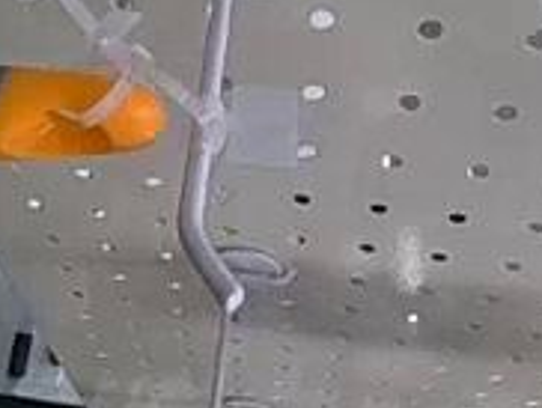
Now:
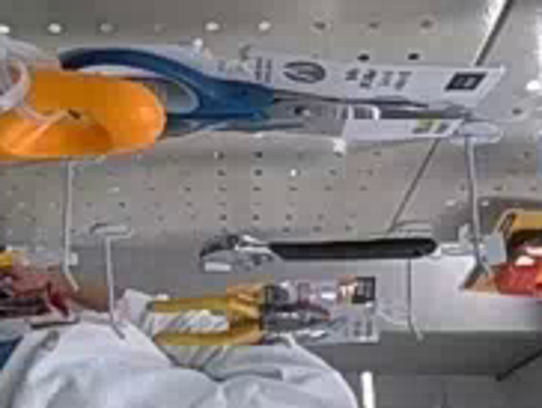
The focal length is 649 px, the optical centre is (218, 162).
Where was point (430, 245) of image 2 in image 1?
out of view
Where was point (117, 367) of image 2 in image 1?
out of view
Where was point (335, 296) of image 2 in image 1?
out of view
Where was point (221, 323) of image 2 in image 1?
out of view
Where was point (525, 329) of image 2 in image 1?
out of view
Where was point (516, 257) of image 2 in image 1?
out of view
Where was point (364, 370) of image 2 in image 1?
out of view
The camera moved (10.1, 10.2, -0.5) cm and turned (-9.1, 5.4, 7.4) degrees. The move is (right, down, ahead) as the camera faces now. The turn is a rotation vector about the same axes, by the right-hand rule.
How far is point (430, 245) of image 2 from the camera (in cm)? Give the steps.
Match in image 1: out of view, so can't triangulate
Depth by eye ≈ 40.9 cm
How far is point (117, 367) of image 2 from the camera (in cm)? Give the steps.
Match in image 1: out of view, so can't triangulate
Depth by eye ≈ 99.3 cm
